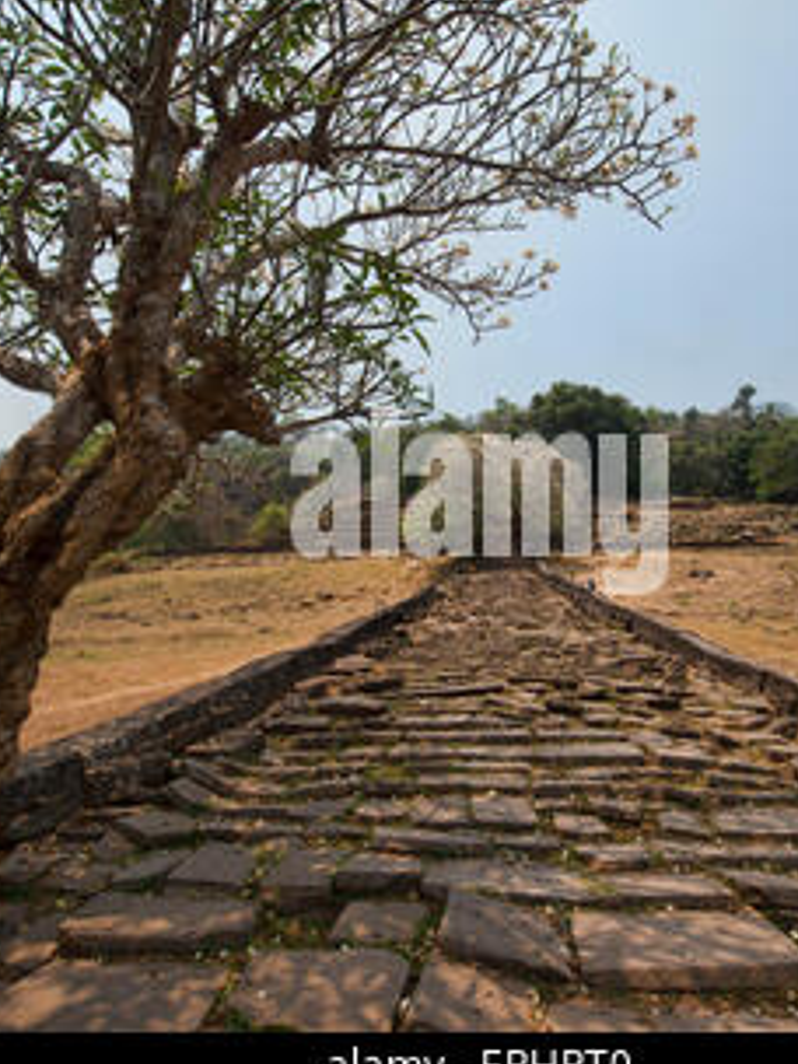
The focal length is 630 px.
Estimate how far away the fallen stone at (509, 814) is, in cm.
329.9
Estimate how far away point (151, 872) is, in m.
2.688
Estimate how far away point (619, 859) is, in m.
2.863
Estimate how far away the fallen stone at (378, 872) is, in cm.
258.0
